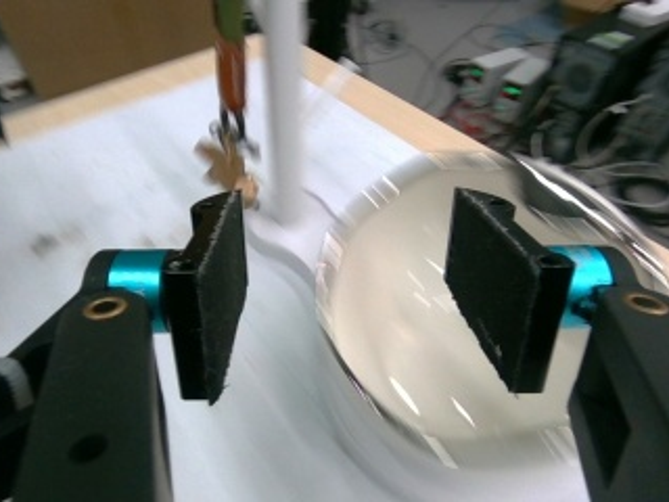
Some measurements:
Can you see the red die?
No
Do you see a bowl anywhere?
Yes
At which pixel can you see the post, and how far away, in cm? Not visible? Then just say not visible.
(283, 116), 24.8 centimetres
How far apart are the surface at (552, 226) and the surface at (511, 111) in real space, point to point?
Approx. 152.9 centimetres
